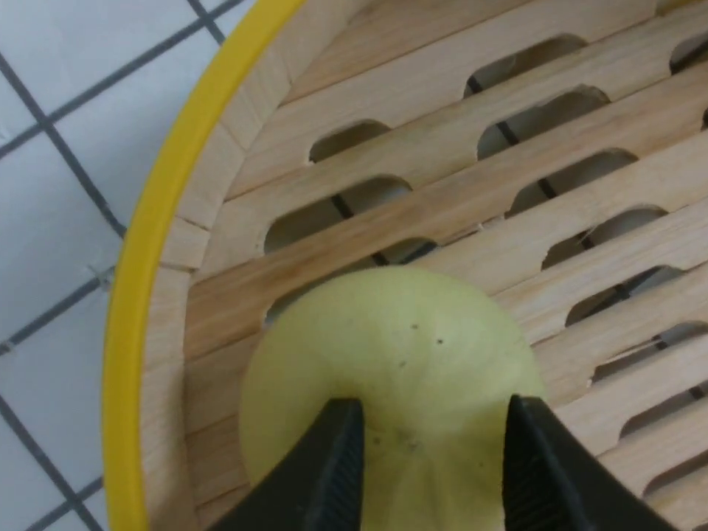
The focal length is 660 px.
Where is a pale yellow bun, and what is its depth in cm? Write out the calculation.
Position in the image: (389, 332)
Edges: (257, 349), (503, 439)
Span in pixels = sqrt((503 - 257)^2 + (439 - 349)^2) = 262 px
Actual span: about 4.6 cm
Depth = focal length * actual span / span in pixels = 660 * 4.6 / 262 = 11.6 cm
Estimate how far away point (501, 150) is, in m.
0.144
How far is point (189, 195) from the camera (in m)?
0.115
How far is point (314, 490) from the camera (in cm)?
8.3
